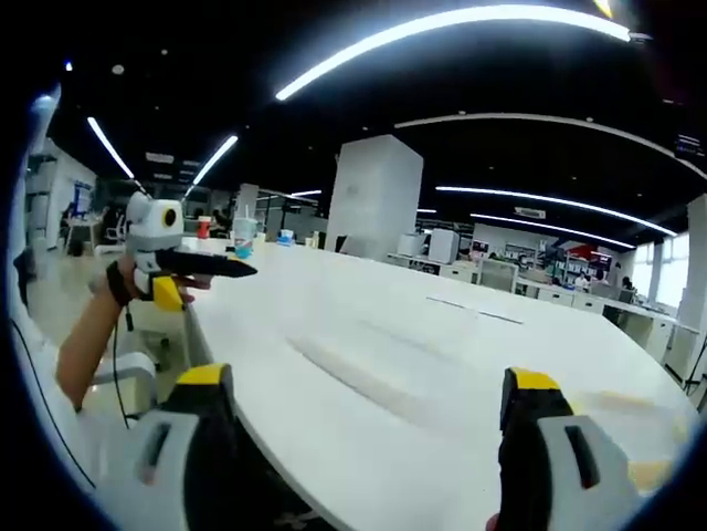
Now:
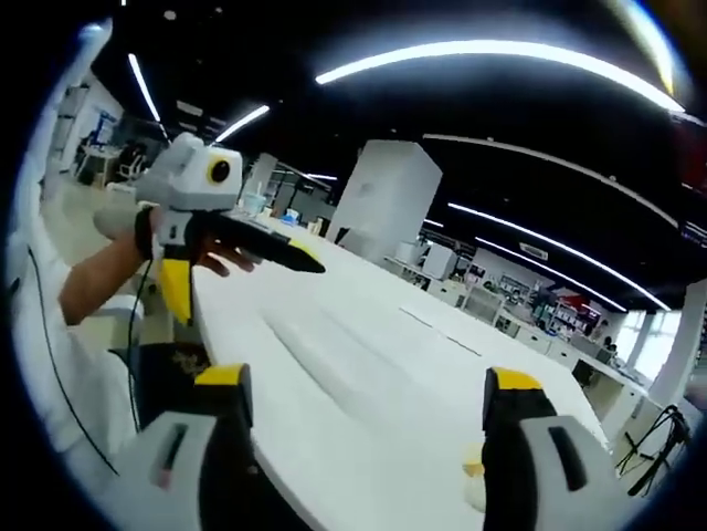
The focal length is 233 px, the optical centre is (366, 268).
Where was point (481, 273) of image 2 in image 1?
[484, 248]
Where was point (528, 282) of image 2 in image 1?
[532, 245]
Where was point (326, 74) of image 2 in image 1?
[285, 89]
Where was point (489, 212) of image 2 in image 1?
[478, 186]
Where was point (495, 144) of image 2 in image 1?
[467, 116]
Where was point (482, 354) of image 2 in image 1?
[523, 321]
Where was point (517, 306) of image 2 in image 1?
[529, 271]
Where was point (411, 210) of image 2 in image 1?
[401, 204]
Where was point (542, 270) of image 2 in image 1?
[544, 229]
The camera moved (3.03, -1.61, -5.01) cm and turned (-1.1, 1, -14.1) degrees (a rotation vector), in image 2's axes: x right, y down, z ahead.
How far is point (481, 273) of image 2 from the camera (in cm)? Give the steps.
Match in image 1: (484, 248)
Lens distortion: too large to triangulate
Estimated depth ~ 514.1 cm
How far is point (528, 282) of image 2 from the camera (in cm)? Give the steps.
Match in image 1: (532, 245)
Lens distortion: too large to triangulate
Estimated depth ~ 472.7 cm
